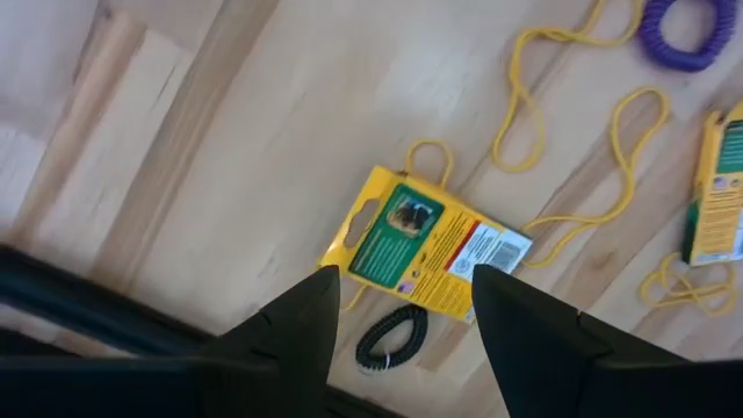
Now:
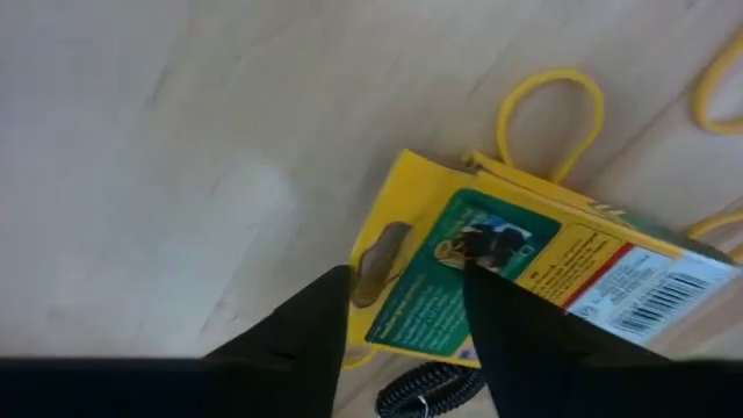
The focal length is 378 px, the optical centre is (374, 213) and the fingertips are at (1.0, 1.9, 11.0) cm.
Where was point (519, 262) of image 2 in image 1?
[427, 227]
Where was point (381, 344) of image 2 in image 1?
[356, 274]
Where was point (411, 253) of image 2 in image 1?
[376, 216]
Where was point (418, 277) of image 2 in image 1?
[378, 230]
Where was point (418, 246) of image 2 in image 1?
[379, 213]
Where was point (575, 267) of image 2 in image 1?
[454, 233]
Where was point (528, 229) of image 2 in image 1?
[430, 208]
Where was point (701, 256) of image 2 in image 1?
[513, 231]
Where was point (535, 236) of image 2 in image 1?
[434, 212]
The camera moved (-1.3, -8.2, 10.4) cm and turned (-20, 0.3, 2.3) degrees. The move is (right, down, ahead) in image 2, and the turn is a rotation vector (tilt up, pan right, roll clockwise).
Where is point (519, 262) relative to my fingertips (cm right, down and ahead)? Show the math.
Match in image 1: (427, 227)
Lens distortion: small
Corrected for the turn = (427, 227) rotated by (20, -0.3, -2.3) degrees = (425, 89)
Parallax in y = 89 - 262 = -173 px
Pixels from centre = 89 - 213 = -124 px
Depth = (focal length * move down - pixels from centre * move ahead) / parallax = (378 * (-8.2) - (-124) * 10.4) / (-173) = (-3099.6 - (-1289.6)) / (-173) = -1810 / (-173) = 10.5 cm
Right of the camera = (x - centre x) * depth / focal length = (519 - 374) * 10.5 / 378 = 4.0 cm
Down from the camera = (y - centre y) * depth / focal length = (262 - 213) * 10.5 / 378 = 1.4 cm
Offset = (right, down, depth) - fingertips = (4.0, 1.4, 10.5) - (1.0, 1.9, 11.0) = (3.0, -0.5, -0.5) cm
Between the fingers? maybe
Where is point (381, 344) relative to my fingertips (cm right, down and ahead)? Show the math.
Match in image 1: (356, 274)
Lens distortion: small
Corrected for the turn = (356, 274) rotated by (20, -0.3, -2.3) degrees = (354, 141)
Parallax in y = 141 - 344 = -203 px
Pixels from centre = 141 - 213 = -72 px
Depth = (focal length * move down - pixels from centre * move ahead) / parallax = (378 * (-8.2) - (-72) * 10.4) / (-203) = (-3099.6 - (-748.8)) / (-203) = -2350.8 / (-203) = 11.6 cm
Right of the camera = (x - centre x) * depth / focal length = (381 - 374) * 11.6 / 378 = 0.2 cm
Down from the camera = (y - centre y) * depth / focal length = (344 - 213) * 11.6 / 378 = 4.0 cm
Offset = (right, down, depth) - fingertips = (0.2, 4.0, 11.6) - (1.0, 1.9, 11.0) = (-0.8, 2.1, 0.6) cm
Between the fingers? no
